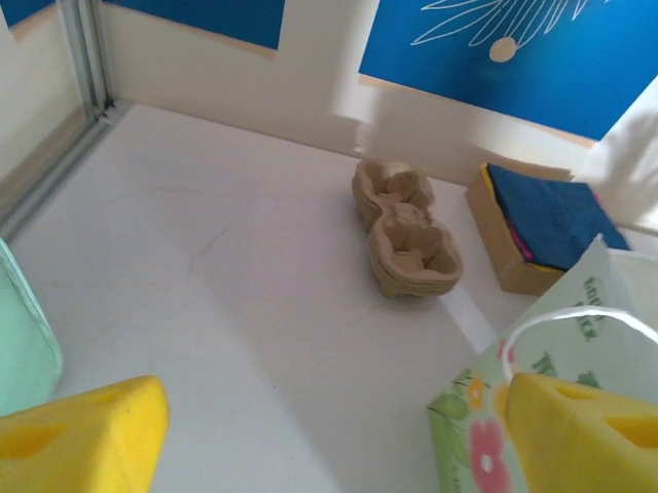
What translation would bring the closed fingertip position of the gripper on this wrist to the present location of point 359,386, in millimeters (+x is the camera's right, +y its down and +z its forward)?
(29, 110, 320)

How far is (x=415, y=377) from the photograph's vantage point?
0.44 m

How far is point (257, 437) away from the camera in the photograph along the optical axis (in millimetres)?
359

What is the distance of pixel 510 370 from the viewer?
0.29 meters

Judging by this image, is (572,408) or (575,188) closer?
(572,408)

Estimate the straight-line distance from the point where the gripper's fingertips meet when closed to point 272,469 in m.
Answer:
0.30

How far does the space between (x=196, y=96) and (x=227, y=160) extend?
0.474 feet

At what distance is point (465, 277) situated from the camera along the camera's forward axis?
0.56 m

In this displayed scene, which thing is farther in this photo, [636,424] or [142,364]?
[142,364]

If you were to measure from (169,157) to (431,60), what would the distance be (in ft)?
1.33

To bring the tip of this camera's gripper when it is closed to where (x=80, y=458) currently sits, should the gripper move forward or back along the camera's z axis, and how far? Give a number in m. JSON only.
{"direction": "back", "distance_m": 0.029}

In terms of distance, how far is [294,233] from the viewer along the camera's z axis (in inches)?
21.04

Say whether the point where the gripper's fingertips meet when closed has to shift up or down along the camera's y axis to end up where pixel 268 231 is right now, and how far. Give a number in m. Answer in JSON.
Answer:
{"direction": "up", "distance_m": 0.054}

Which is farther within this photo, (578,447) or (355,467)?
(355,467)

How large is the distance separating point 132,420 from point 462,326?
470mm

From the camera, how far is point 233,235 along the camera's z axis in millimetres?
507

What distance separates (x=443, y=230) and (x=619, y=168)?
1.397 feet

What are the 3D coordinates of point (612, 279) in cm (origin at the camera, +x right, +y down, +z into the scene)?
(15.1, 1.8, 21.3)

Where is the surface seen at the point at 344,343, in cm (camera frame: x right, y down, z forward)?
(1.7, 10.7, 44.2)

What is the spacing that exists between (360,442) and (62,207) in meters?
0.42

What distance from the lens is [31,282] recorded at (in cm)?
40.2

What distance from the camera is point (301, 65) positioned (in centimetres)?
60.7

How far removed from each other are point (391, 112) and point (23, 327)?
561 mm

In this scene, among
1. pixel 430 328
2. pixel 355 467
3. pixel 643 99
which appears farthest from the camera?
pixel 643 99

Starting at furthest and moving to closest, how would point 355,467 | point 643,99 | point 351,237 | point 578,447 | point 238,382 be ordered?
point 643,99 → point 351,237 → point 238,382 → point 355,467 → point 578,447

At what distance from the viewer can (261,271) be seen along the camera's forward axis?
0.48 m

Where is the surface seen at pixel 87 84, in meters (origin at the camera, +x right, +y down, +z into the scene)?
(-0.374, -0.250, 0.620)
